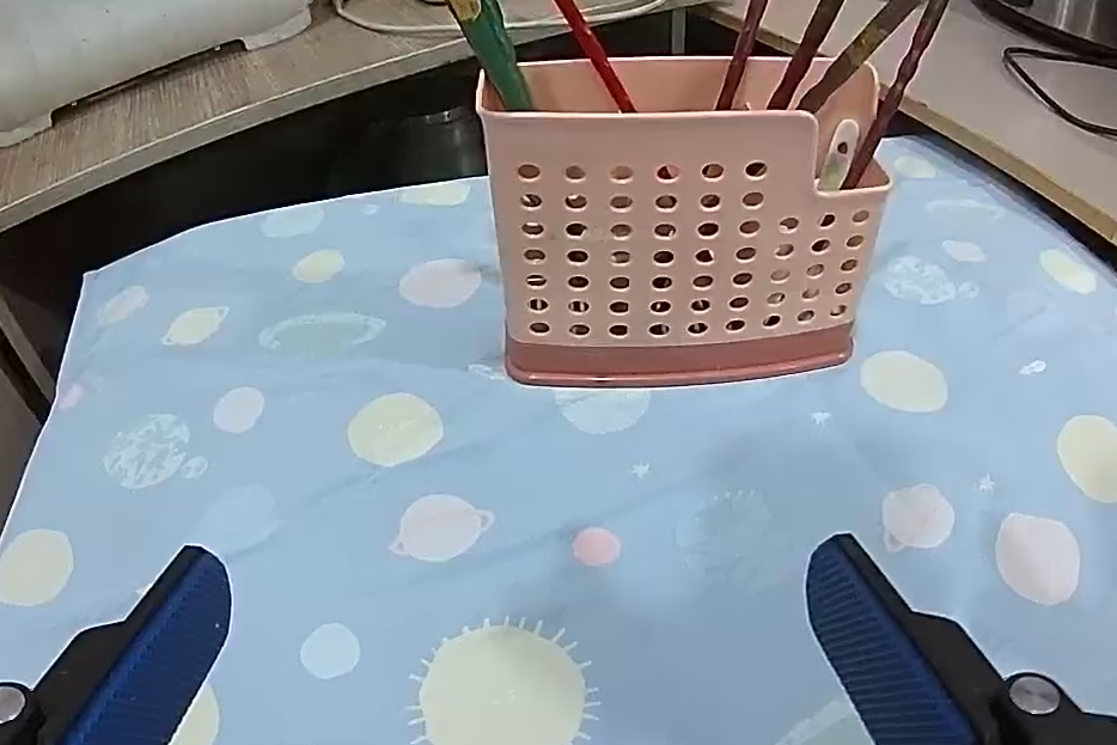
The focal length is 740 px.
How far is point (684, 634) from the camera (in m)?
0.265
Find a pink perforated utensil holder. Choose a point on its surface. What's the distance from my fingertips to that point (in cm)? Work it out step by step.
Where the fingertips would meet: pixel (510, 524), depth ≈ 13.1 cm
Pink perforated utensil holder: pixel (666, 239), depth ≈ 31.3 cm
Ahead = object depth - fingertip depth = 31.3 - 13.1 = 18.2 cm
Right of the fingertips ≈ 6.7 cm
Down from the fingertips ≈ -7.5 cm
Straight-line distance = sqrt(ahead^2 + right^2 + down^2) = sqrt(18.2^2 + 6.7^2 + (-7.5)^2) = 20.8 cm
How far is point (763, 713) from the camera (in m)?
0.236
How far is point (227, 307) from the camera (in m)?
0.443
